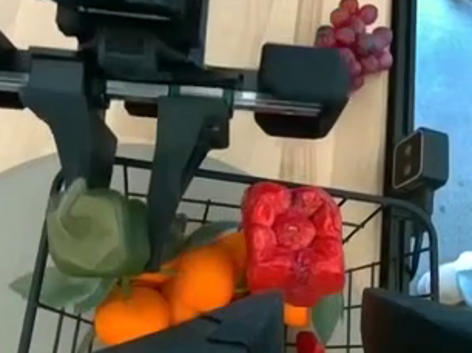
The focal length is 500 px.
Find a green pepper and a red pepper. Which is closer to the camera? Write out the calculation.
Green pepper: pixel (94, 219), depth ≈ 22.8 cm
Red pepper: pixel (290, 218), depth ≈ 27.7 cm
Comparison: 22.8 < 27.7
Answer: green pepper
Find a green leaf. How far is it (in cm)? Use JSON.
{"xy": [327, 319], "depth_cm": 37.0}
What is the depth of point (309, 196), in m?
0.283
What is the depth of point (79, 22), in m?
0.217
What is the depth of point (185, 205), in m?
0.409
